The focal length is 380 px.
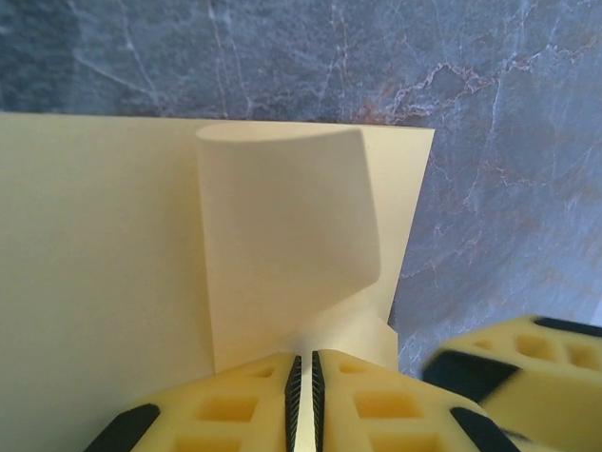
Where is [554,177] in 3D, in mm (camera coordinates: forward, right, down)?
(185, 126, -24)

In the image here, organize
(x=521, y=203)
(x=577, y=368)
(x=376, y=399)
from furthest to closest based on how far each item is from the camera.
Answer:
(x=521, y=203)
(x=577, y=368)
(x=376, y=399)

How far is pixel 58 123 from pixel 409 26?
0.232ft

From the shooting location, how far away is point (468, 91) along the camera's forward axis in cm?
10.5

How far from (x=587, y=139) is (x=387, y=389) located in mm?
204

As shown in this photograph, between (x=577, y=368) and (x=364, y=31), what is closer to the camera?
(x=364, y=31)

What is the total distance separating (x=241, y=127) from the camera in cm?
6.1

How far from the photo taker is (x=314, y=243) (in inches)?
3.17

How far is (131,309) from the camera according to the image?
0.059m

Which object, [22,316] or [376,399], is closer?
[22,316]

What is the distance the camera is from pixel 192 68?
5.4 cm

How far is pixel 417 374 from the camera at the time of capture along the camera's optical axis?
15.1cm

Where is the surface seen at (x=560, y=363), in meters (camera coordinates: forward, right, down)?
(0.104, 0.073, 0.038)

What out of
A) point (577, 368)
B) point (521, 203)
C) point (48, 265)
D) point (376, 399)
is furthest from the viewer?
point (521, 203)

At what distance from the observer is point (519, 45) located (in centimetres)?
11.6

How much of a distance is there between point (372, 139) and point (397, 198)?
0.021 meters

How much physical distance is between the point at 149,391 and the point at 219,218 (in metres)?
0.034

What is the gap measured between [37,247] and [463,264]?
5.39 inches

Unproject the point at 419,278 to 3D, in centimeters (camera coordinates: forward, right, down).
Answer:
(12.3, 3.9, 1.7)

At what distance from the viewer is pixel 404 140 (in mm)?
91

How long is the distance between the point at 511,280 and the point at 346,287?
0.140m

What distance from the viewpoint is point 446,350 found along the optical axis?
0.111 metres
